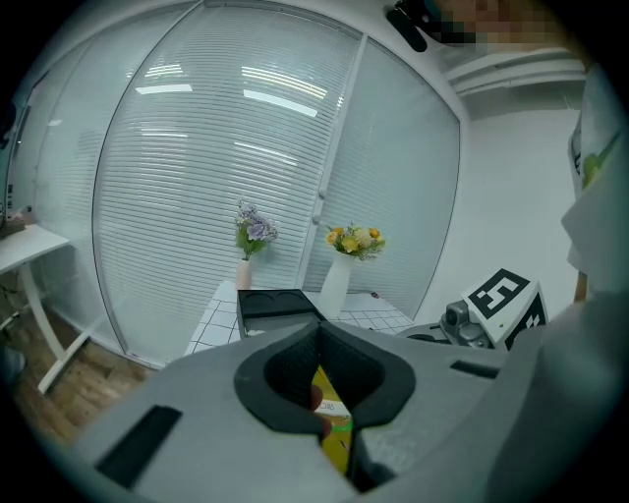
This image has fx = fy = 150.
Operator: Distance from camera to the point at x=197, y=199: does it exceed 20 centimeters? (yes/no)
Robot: Yes.
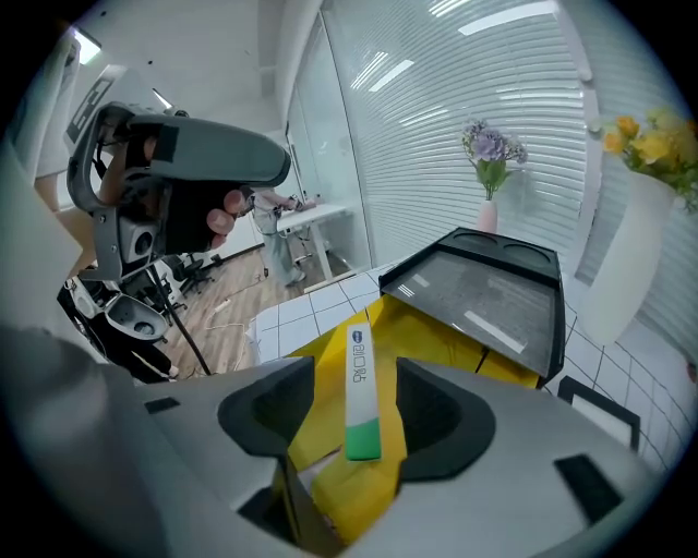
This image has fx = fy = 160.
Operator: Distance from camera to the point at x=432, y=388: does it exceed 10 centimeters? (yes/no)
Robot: No.
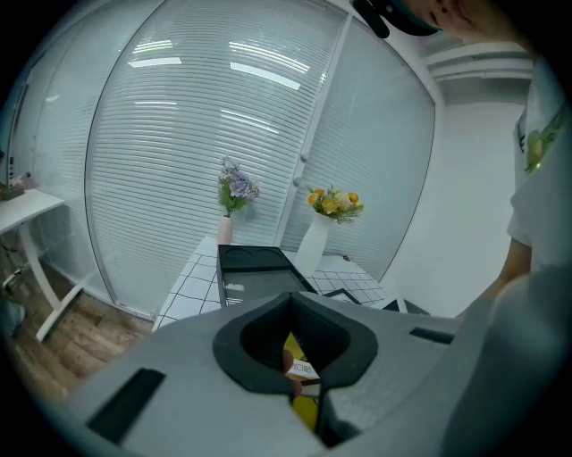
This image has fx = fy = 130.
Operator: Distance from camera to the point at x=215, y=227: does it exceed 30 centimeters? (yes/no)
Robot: Yes.
